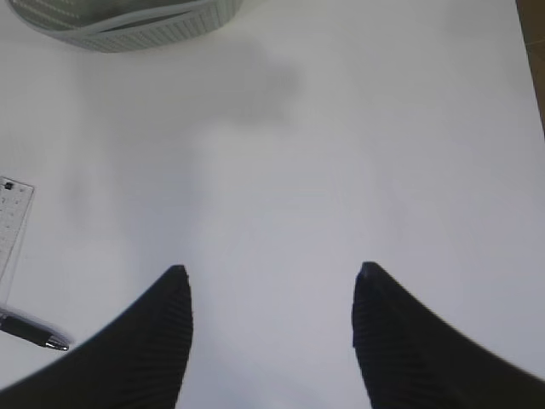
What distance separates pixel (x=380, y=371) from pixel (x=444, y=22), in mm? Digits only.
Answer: 307
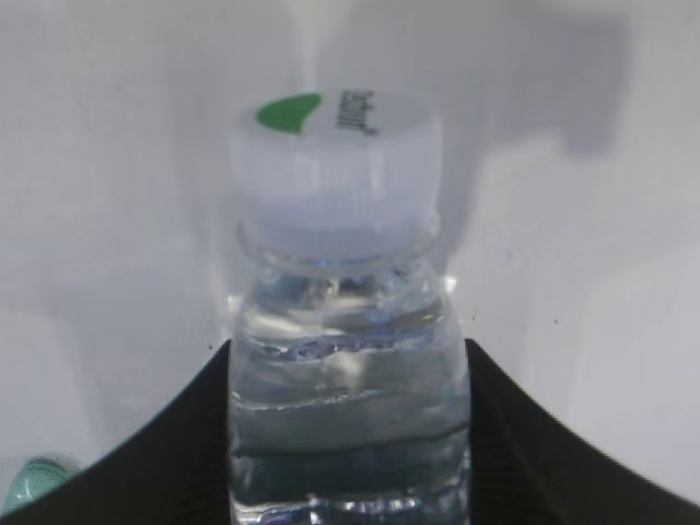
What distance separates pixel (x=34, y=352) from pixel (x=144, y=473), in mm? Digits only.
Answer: 84
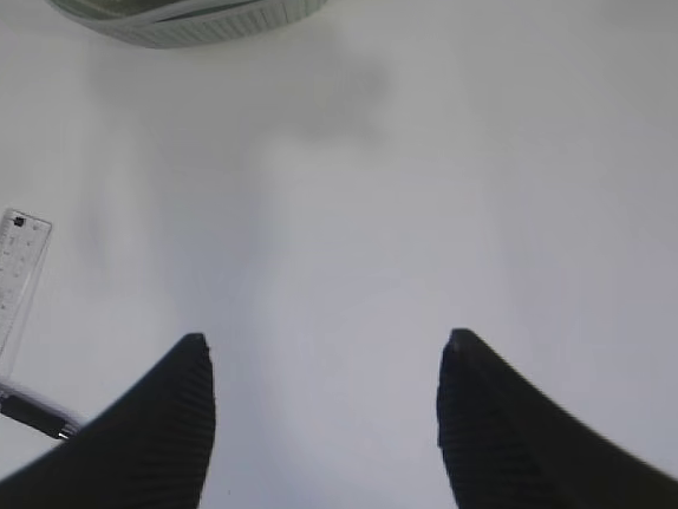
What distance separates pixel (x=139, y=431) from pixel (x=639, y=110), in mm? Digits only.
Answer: 334
